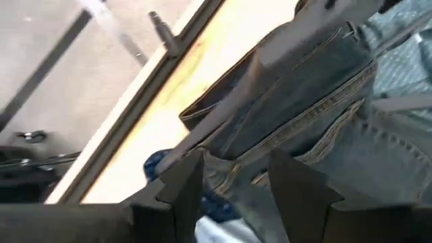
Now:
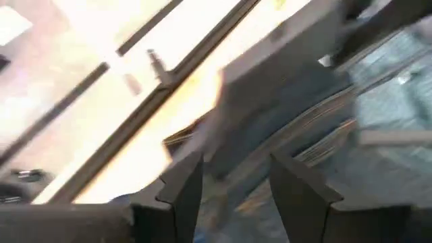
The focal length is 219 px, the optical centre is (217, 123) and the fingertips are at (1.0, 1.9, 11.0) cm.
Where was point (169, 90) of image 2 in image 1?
[178, 58]
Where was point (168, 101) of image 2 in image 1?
[178, 70]
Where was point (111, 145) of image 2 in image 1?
[126, 120]
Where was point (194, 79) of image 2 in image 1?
[202, 42]
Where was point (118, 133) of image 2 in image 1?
[132, 107]
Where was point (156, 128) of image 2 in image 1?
[170, 100]
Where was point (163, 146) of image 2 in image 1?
[179, 118]
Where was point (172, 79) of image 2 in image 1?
[180, 45]
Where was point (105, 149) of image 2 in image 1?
[121, 125]
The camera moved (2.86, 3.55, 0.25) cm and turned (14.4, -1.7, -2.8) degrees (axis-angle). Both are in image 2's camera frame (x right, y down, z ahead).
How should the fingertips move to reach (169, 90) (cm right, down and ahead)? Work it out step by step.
Match in image 1: (178, 58)
Lens distortion: small
Without the rotation = (178, 58) rotated by (-14.4, 1.7, 2.8) degrees = (188, 113)
Shift in y = 113 - 90 = 23 px
Pixels from centre = 113 - 123 = -10 px
Depth = (focal length * move down - pixels from centre * move ahead) / shift = (219 * 3.55 - (-10) * 0.25) / 23 = (777.45 - (-2.5)) / 23 = 779.95 / 23 = 33.9 cm
Right of the camera = (x - centre x) * depth / focal length = (169 - 217) * 33.9 / 219 = -7.4 cm
Down from the camera = (y - centre y) * depth / focal length = (90 - 123) * 33.9 / 219 = -5.1 cm
From the fingertips = (right, down, depth) - fingertips = (-7.4, -5.1, 33.9) - (1.0, 1.9, 11.0) = (-8.4, -7.0, 22.9) cm
Between the fingers? no
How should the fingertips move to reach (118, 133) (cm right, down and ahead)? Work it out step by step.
Match in image 1: (132, 107)
Lens distortion: small
Without the rotation = (132, 107) rotated by (-14.4, 1.7, 2.8) degrees = (138, 158)
Shift in y = 158 - 133 = 25 px
Pixels from centre = 158 - 123 = 35 px
Depth = (focal length * move down - pixels from centre * move ahead) / shift = (219 * 3.55 - 35 * 0.25) / 25 = (777.45 - 8.75) / 25 = 768.7 / 25 = 30.7 cm
Right of the camera ~ -14.0 cm
Down from the camera ~ 1.5 cm
From the fingertips = (right, down, depth) - fingertips = (-14.0, 1.5, 30.7) - (1.0, 1.9, 11.0) = (-15.0, -0.4, 19.7) cm
Between the fingers? no
